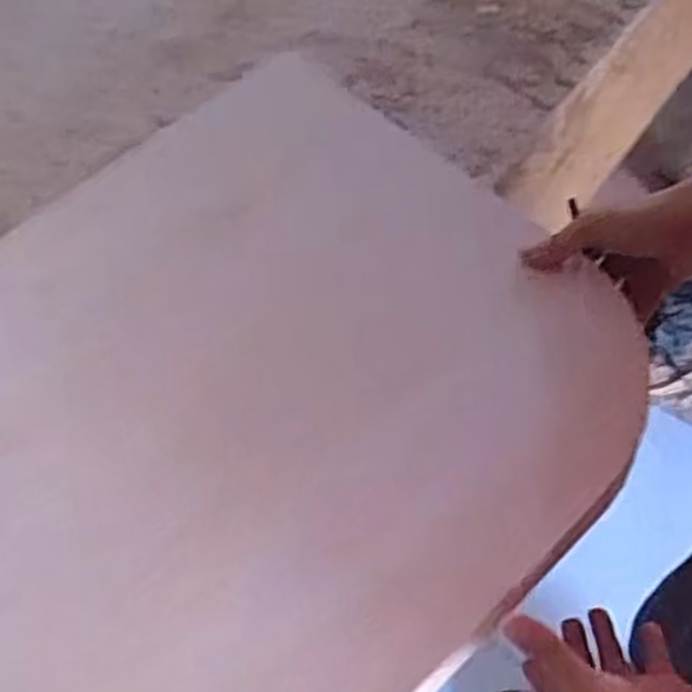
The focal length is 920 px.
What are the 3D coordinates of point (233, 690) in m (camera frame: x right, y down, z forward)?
(-0.071, 0.220, 0.589)

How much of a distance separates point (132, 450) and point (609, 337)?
36.4 cm

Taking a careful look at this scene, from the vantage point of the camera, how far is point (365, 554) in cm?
62.9

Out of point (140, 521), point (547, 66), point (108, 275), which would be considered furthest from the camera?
point (547, 66)

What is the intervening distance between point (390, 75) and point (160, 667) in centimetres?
59.5

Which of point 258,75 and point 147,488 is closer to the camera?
point 147,488

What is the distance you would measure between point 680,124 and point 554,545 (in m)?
1.22

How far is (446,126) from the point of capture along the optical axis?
0.87 metres

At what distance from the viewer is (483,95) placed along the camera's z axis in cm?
89.5

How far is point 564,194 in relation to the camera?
1.01m

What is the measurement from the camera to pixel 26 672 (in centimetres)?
63.1

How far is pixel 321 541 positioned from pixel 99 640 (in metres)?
0.16

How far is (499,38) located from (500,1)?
48mm

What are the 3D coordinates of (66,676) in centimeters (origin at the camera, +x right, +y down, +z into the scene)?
(-18.4, 21.9, 62.1)

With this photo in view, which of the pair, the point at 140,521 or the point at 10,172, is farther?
the point at 10,172

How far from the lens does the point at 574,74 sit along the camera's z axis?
2.921 feet

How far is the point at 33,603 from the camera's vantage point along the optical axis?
0.65 metres

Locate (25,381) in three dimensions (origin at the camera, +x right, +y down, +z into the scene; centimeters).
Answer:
(-24.7, 2.8, 73.5)

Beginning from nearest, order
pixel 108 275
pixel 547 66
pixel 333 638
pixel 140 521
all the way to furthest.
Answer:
1. pixel 333 638
2. pixel 140 521
3. pixel 108 275
4. pixel 547 66

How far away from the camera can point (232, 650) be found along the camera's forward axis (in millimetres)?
601

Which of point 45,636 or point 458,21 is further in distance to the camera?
point 458,21

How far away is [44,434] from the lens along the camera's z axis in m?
0.71

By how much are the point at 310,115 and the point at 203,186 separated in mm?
132
